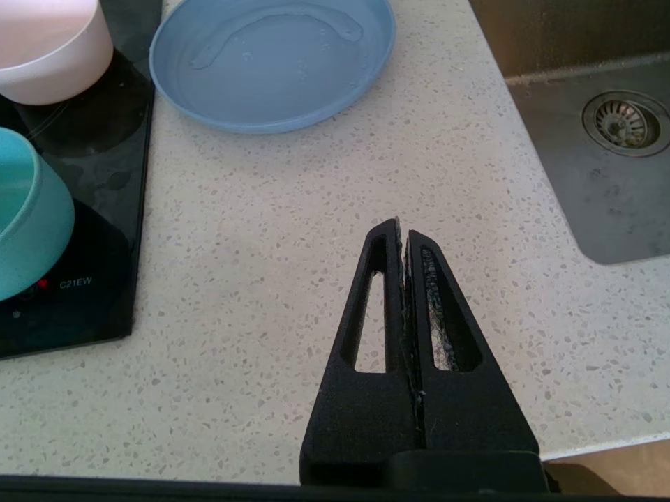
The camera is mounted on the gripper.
Any idea how far the point at (x=651, y=62) is from the point at (x=132, y=54)? In m, please. Return JSON.
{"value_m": 0.678}
If you stretched a string from the point at (x=64, y=460) straight to the point at (x=565, y=157), how long would it be? In m, please. Return JSON.
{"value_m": 0.607}
Does the camera see the point at (x=132, y=54) at a greater distance than the point at (x=581, y=224)? Return JSON.
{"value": false}
